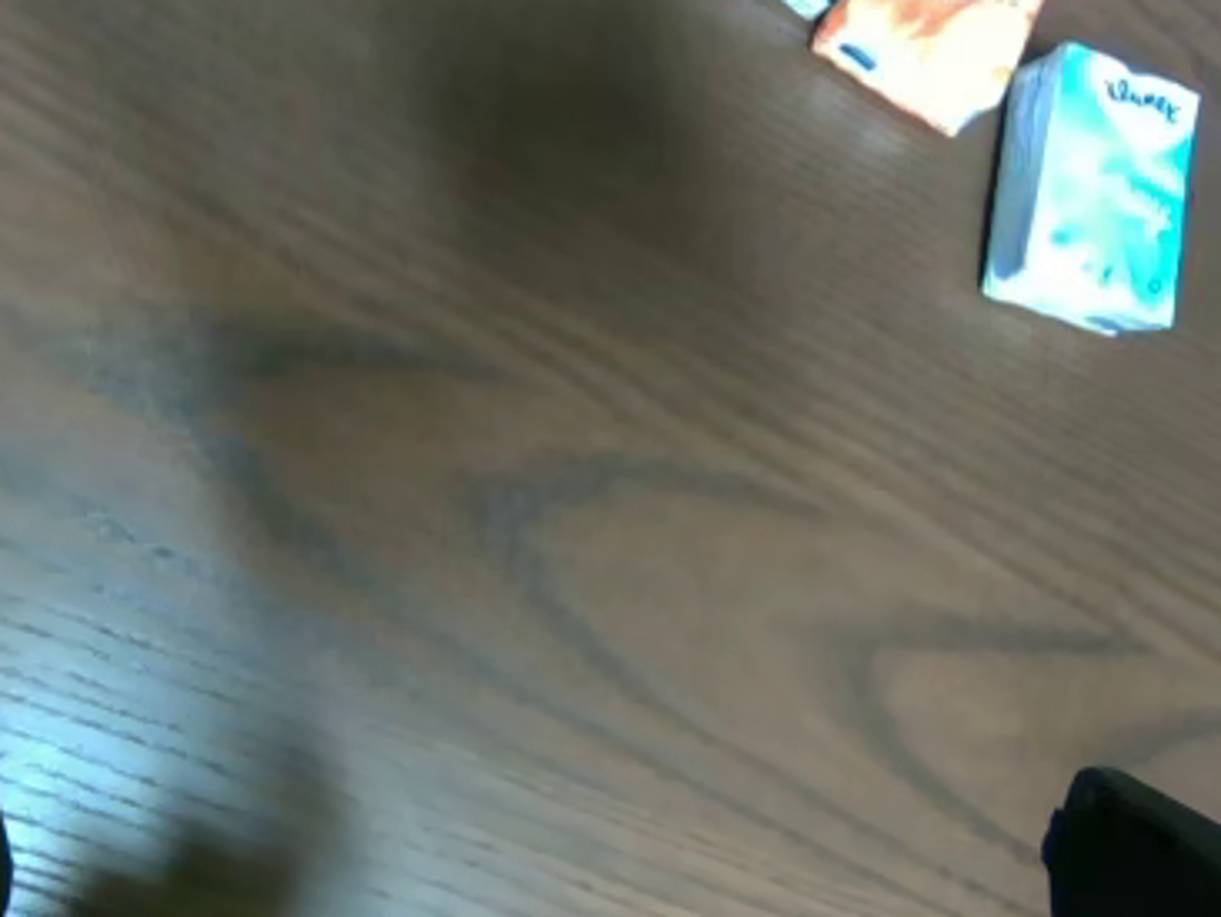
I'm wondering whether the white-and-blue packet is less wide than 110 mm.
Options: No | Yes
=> Yes
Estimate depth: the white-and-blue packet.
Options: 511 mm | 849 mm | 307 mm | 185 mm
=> 307 mm
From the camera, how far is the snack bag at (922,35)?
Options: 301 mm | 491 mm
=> 301 mm
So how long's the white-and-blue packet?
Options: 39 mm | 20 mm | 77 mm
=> 77 mm
